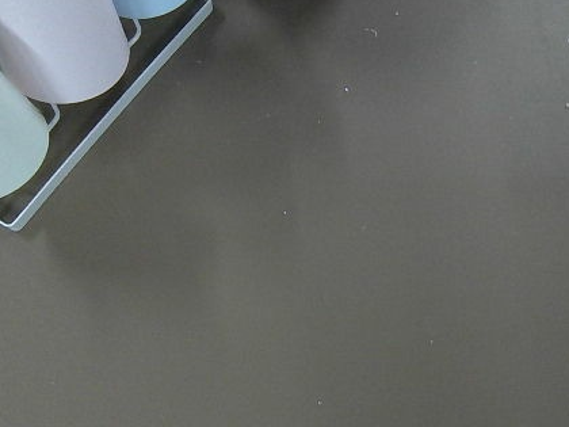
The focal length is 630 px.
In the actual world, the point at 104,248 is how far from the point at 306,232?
The distance from the point at 104,248 to the point at 306,232 is 5.7 inches.

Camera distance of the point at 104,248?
Looking through the camera, the point at 104,248 is about 18.1 inches away.

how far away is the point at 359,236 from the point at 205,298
Measured in 3D, the distance from the point at 205,298 to the point at 359,236 is 4.8 inches.

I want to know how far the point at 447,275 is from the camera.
The distance from the camera to the point at 447,275 is 18.3 inches.

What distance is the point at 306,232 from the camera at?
The depth at the point at 306,232 is 18.5 inches.

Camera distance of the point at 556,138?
The picture puts the point at 556,138 at a depth of 19.5 inches.

